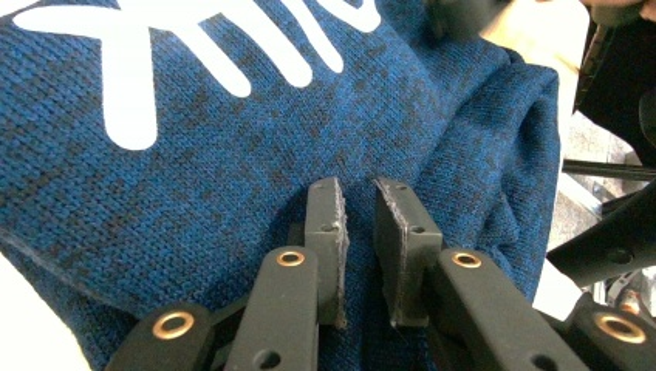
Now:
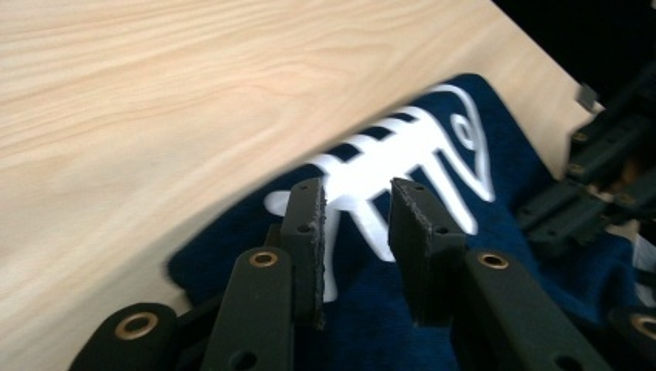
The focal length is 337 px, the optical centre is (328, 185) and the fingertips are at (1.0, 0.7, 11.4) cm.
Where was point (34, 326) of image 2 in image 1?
out of view
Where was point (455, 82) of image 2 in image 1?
out of view
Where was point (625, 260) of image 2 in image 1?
[549, 94]
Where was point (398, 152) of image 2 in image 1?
out of view
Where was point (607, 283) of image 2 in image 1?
[527, 114]
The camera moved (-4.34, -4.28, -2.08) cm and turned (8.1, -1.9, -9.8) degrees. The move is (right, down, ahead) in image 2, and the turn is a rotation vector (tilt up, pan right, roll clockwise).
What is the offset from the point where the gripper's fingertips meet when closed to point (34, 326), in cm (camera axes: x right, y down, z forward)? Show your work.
Same point in image 1: out of view, so can't triangulate
Depth by eye ≈ 10.1 cm
Right of the camera = (x − centre x) × depth / focal length = (34 − 328) × 10.1 / 337 = -8.8 cm
Down from the camera = (y − centre y) × depth / focal length = (326 − 185) × 10.1 / 337 = 4.2 cm
Offset = (right, down, depth) − fingertips = (-8.8, 4.2, 10.1) − (1.0, 0.7, 11.4) = (-9.8, 3.5, -1.3) cm
If I closed now, would that point be between the fingertips? no
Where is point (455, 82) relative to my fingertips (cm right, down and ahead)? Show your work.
Same point in image 1: out of view, so can't triangulate
Depth by eye ≈ 19.6 cm
Right of the camera = (x − centre x) × depth / focal length = (455 − 328) × 19.6 / 337 = 7.4 cm
Down from the camera = (y − centre y) × depth / focal length = (82 − 185) × 19.6 / 337 = -6.0 cm
Offset = (right, down, depth) − fingertips = (7.4, -6.0, 19.6) − (1.0, 0.7, 11.4) = (6.4, -6.7, 8.2) cm
If I closed now, would that point be between the fingertips? no
